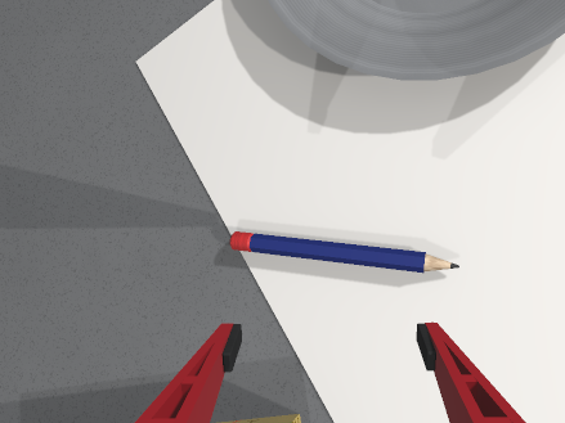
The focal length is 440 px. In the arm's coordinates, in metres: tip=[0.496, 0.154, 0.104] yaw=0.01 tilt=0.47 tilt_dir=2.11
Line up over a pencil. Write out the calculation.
Pencil: at (339, 252)
Spot straight below the gripper: (369, 305)
Offset right in the picture ≈ -0.013 m
Offset up in the picture ≈ 0.024 m
Picture right, in the arm's axes = (cos(yaw), sin(yaw)) = (cos(0.01), sin(0.01)) = (1.000, 0.010)
Picture up, in the arm's axes = (-sin(yaw), cos(yaw)) = (-0.010, 1.000)
Move = offset right × picture right + offset up × picture up = -0.013 × (1.000, 0.010) + 0.024 × (-0.010, 1.000) = (-0.013, 0.024) m
Goal = tip + move = (0.496, 0.154) + (-0.013, 0.024) = (0.483, 0.178) m
Length of the move = √((-0.013)² + 0.024²) = 0.027 m
Already lined up (within 0.02 m)? 0.027 ≥ 0.02, so no
